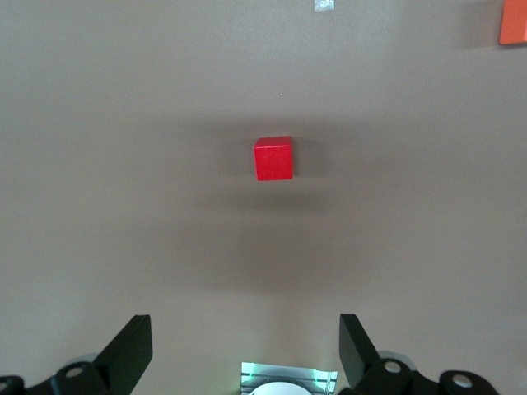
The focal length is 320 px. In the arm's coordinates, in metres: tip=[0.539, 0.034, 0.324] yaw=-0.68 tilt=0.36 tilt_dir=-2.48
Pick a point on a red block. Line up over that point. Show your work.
Red block: pixel (272, 159)
Where the gripper would land: (275, 157)
Gap right in the picture ≈ -0.003 m
Gap up in the picture ≈ -0.003 m
Picture right, in the arm's axes = (cos(yaw), sin(yaw)) = (cos(-0.68), sin(-0.68)) = (0.778, -0.629)
Picture up, in the arm's axes = (-sin(yaw), cos(yaw)) = (0.629, 0.778)
Move = gap right × picture right + gap up × picture up = -0.003 × (0.778, -0.629) + (-0.003) × (0.629, 0.778) = (-0.004, 0.000) m
Target = tip + move = (0.539, 0.034) + (-0.004, 0.000) = (0.535, 0.034) m
Distance to move = √((-0.004)² + 0.000²) = 0.004 m
Already lined up (within 0.02 m)? 0.004 < 0.02, so yes
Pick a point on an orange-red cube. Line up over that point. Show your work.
Orange-red cube: pixel (514, 21)
Where the gripper would land: (275, 157)
Gap right in the picture ≈ 0.274 m
Gap up in the picture ≈ 0.154 m
Picture right, in the arm's axes = (cos(yaw), sin(yaw)) = (cos(-0.68), sin(-0.68)) = (0.778, -0.629)
Picture up, in the arm's axes = (-sin(yaw), cos(yaw)) = (0.629, 0.778)
Move = gap right × picture right + gap up × picture up = 0.274 × (0.778, -0.629) + 0.154 × (0.629, 0.778) = (0.310, -0.053) m
Target = tip + move = (0.539, 0.034) + (0.310, -0.053) = (0.849, -0.019) m
Distance to move = √(0.310² + (-0.053)²) = 0.314 m
Already lined up (within 0.02 m)? 0.314 ≥ 0.02, so no
